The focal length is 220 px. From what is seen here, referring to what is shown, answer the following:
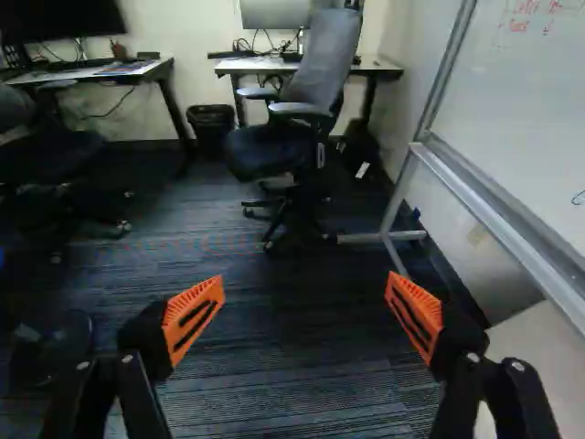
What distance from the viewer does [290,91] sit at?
105.6cm

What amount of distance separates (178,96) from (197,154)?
48.0 centimetres

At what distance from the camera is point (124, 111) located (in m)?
1.891

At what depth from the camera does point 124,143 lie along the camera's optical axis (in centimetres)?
208.1

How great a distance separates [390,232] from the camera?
50.09 inches

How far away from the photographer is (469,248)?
994 mm

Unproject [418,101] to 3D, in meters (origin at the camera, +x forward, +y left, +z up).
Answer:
(1.330, -0.723, 0.784)

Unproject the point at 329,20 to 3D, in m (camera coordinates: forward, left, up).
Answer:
(0.830, -0.111, 0.804)

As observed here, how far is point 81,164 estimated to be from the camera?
1047 mm

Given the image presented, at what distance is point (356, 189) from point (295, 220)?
591 millimetres

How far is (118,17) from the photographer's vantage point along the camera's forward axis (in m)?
1.359

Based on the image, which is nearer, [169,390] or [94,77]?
[169,390]

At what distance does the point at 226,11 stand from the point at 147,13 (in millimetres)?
538

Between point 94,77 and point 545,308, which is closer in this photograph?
point 545,308

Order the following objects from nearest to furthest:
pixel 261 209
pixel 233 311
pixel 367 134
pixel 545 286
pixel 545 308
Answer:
1. pixel 545 286
2. pixel 545 308
3. pixel 233 311
4. pixel 261 209
5. pixel 367 134

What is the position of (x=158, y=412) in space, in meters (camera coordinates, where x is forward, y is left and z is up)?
(0.082, 0.055, -0.071)

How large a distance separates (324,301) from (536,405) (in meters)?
1.030

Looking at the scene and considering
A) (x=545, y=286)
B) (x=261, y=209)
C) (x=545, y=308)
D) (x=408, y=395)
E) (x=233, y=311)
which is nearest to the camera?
(x=545, y=286)

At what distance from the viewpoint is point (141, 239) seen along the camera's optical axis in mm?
1328

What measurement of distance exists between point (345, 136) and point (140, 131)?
1956 millimetres

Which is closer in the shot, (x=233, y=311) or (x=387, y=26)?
(x=233, y=311)

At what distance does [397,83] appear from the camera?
155.5 cm

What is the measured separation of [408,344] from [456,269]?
0.456 m
